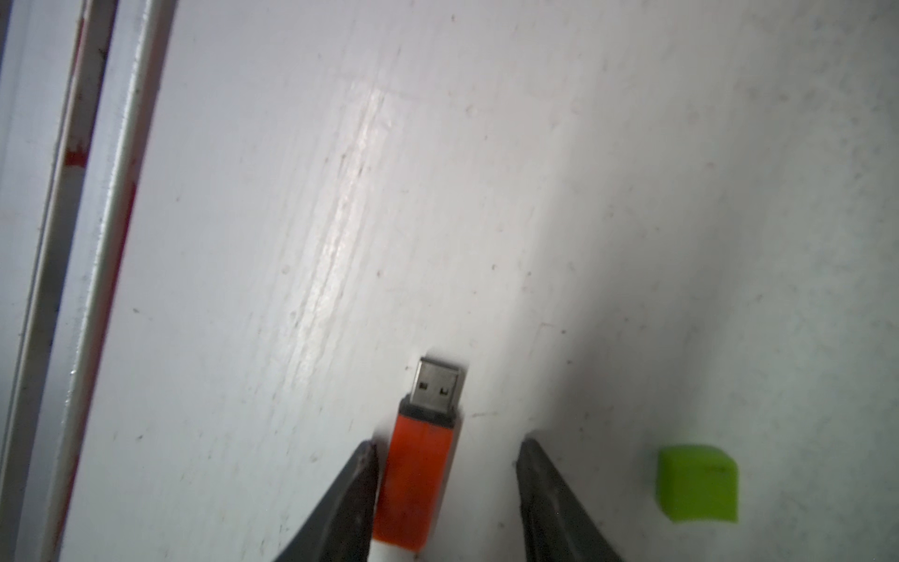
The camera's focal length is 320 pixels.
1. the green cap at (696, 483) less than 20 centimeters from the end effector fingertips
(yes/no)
yes
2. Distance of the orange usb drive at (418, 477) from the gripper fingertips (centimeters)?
approx 1.0 centimeters
